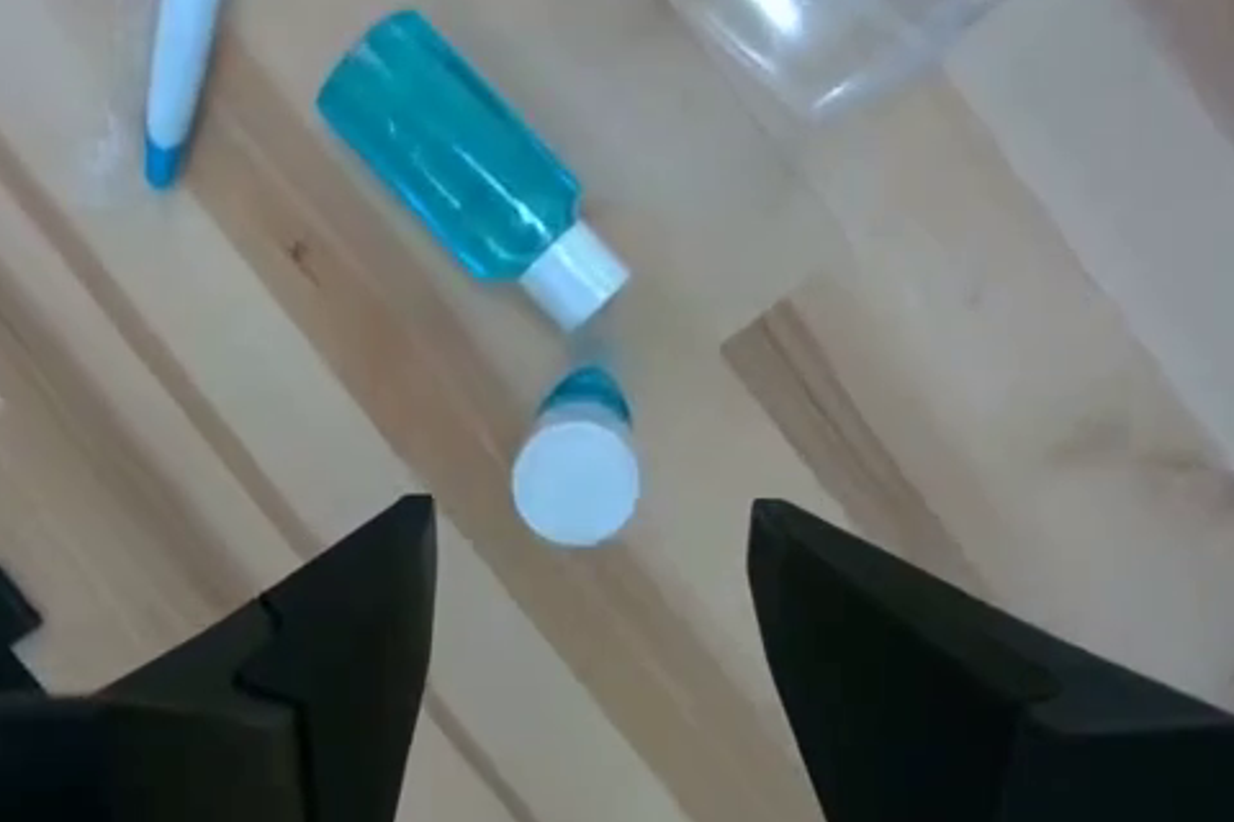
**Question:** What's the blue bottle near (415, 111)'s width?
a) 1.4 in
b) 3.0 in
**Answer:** a)

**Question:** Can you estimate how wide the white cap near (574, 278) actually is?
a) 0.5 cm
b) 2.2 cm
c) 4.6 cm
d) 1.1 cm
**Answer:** b)

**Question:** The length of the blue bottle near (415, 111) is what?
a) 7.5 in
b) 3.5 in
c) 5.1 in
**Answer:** b)

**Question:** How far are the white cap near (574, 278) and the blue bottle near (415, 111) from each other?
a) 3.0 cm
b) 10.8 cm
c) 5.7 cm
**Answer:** c)

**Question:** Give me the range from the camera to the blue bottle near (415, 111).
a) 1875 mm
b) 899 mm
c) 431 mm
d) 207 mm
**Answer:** d)

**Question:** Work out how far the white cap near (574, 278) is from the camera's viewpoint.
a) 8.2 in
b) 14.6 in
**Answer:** a)

